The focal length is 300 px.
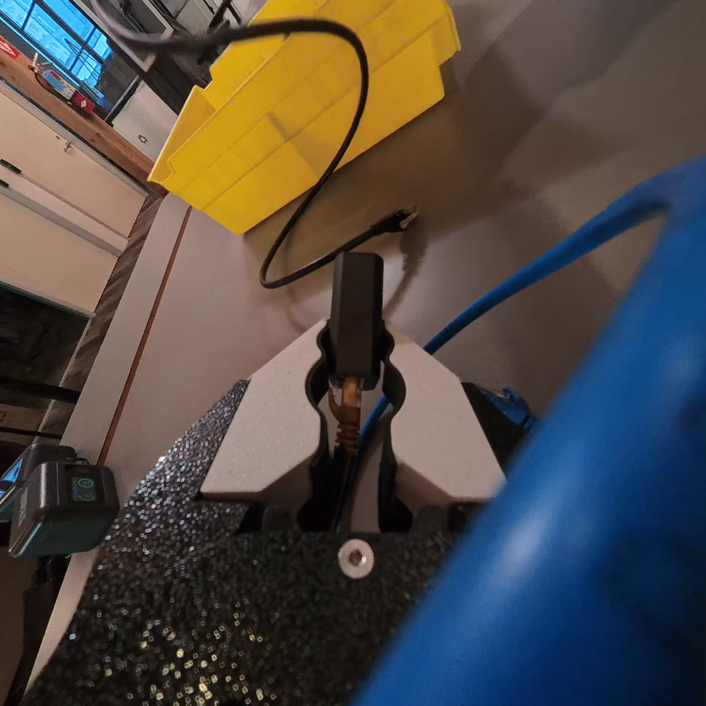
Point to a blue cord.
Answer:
(535, 267)

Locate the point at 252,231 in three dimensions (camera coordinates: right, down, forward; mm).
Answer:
(-125, -150, 367)

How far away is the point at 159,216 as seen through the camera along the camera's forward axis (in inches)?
25.73

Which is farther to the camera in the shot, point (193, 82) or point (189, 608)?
point (193, 82)

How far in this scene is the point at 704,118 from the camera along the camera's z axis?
0.142 m

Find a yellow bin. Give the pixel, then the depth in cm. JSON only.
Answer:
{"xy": [305, 114], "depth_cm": 25.6}

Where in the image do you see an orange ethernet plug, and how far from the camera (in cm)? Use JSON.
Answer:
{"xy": [347, 401], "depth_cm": 11.2}

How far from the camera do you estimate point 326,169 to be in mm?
293

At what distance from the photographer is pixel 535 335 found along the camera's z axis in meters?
0.146

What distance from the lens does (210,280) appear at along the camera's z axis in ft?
1.238

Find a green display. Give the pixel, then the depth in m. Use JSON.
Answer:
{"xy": [85, 485], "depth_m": 0.285}

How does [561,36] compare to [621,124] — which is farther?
[561,36]

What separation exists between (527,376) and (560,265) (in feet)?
0.180

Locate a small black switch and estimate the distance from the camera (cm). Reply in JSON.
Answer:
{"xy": [357, 298], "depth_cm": 11.6}

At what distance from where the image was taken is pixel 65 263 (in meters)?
3.307

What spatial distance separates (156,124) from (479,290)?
4.780 metres

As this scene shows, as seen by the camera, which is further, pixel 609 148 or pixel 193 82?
pixel 193 82

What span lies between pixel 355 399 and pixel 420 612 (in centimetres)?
7.2

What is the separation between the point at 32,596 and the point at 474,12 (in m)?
0.742

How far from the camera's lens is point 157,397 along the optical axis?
1.087ft

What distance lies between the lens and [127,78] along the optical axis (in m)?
3.597

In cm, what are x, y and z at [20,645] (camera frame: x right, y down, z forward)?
(-35.1, 30.9, 31.3)
